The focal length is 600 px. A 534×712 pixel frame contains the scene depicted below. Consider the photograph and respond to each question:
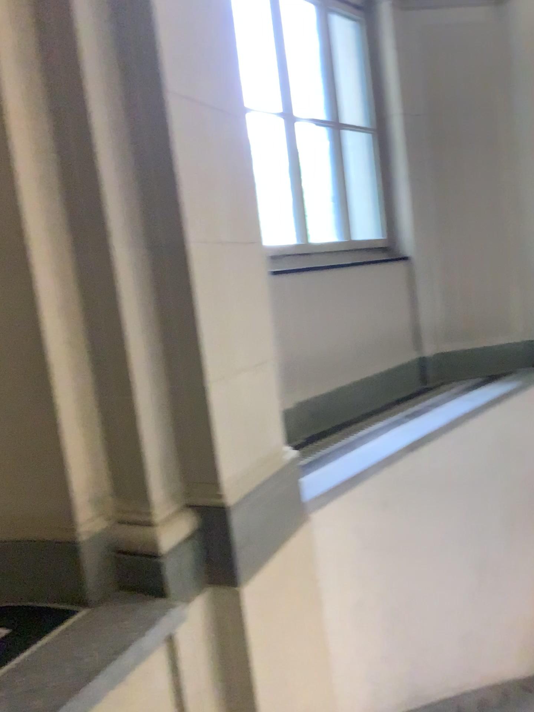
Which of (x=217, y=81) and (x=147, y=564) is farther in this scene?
(x=217, y=81)

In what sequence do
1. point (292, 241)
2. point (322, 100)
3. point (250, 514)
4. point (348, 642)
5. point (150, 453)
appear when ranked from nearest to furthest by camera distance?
1. point (150, 453)
2. point (250, 514)
3. point (348, 642)
4. point (292, 241)
5. point (322, 100)

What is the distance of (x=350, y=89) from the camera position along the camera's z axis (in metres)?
4.61

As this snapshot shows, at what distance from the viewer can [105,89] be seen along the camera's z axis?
205 centimetres

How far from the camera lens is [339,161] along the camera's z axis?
4488 millimetres

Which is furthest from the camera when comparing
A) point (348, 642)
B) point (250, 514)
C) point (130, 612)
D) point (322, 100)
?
point (322, 100)

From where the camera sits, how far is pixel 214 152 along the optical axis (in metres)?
2.30

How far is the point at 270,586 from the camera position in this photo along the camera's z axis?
240cm

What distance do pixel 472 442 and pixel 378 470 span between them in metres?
1.27

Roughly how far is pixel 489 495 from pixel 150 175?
3543 millimetres

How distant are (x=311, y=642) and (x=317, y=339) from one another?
1.99 meters

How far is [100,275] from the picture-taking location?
204cm

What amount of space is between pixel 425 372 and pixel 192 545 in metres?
3.18

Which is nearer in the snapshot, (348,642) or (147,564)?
(147,564)

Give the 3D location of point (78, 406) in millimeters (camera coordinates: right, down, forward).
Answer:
(-670, 184, 2098)

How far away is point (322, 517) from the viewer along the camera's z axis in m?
2.89

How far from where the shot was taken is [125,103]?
82.4 inches

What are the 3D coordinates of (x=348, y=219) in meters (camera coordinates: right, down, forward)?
(0.61, -1.03, 4.55)

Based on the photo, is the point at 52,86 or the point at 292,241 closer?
the point at 52,86

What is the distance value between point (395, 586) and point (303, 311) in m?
1.79

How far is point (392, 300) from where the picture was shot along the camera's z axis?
15.9 ft

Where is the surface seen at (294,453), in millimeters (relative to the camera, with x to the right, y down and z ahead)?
(132, 490, 2932)

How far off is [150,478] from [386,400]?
8.82 feet
